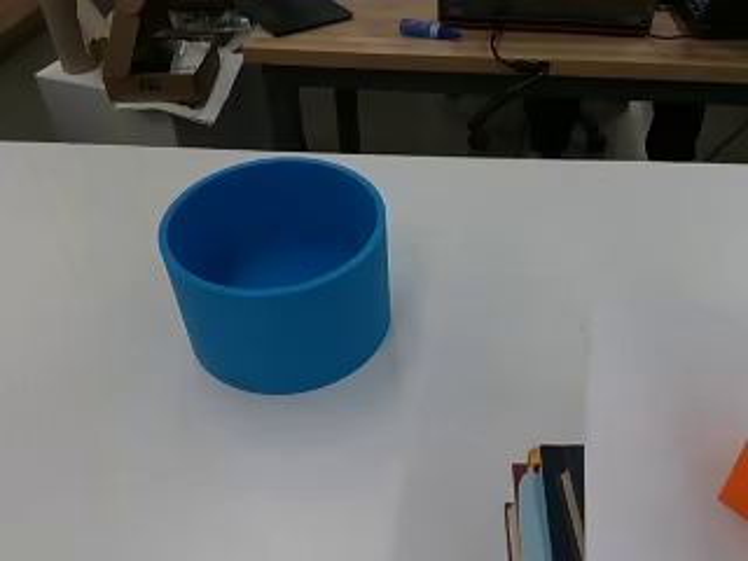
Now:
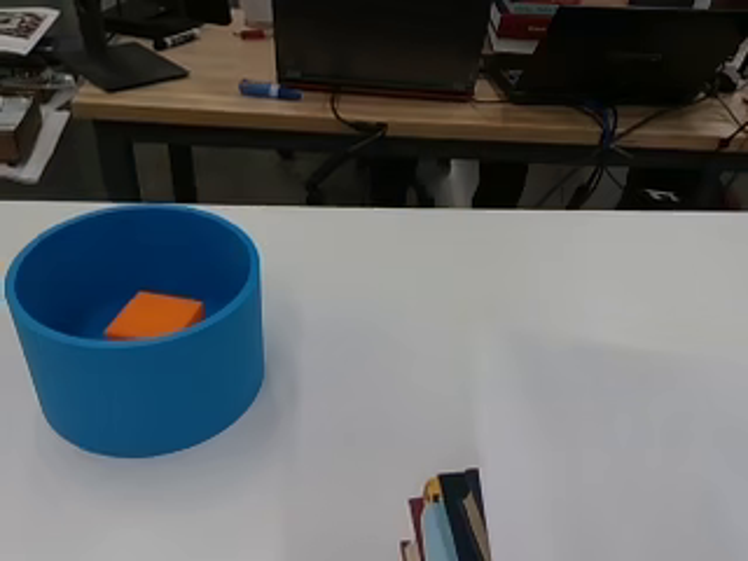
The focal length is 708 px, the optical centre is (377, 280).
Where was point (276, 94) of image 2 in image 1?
[437, 34]
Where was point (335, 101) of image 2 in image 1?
[496, 40]
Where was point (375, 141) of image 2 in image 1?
[536, 81]
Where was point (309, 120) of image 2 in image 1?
[468, 61]
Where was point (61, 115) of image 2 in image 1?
[237, 58]
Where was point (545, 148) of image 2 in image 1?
[731, 88]
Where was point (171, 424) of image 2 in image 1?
[300, 367]
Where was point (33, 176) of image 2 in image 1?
[211, 118]
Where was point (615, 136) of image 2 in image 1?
out of view
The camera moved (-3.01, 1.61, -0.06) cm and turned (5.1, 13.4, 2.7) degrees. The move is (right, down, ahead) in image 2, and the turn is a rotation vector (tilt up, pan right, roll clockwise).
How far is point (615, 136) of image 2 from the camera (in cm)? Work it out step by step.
Same point in image 1: out of view, so can't triangulate
Depth by eye ~ 127.9 cm
